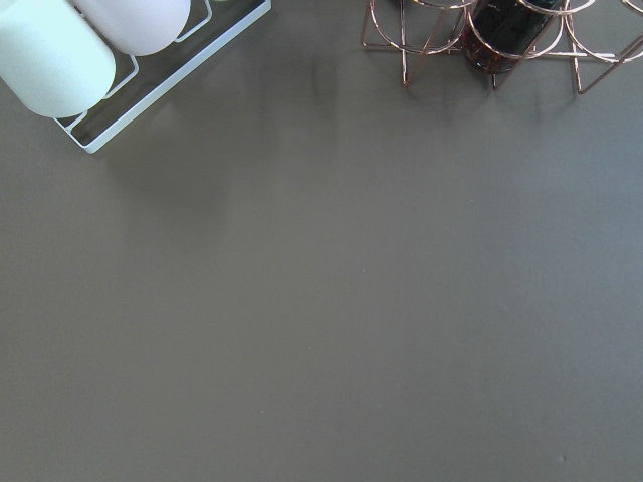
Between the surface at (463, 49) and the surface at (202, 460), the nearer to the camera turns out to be the surface at (202, 460).
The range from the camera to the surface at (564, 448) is 403mm.
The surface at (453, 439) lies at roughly 399mm from the camera.
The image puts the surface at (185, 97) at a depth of 442mm.
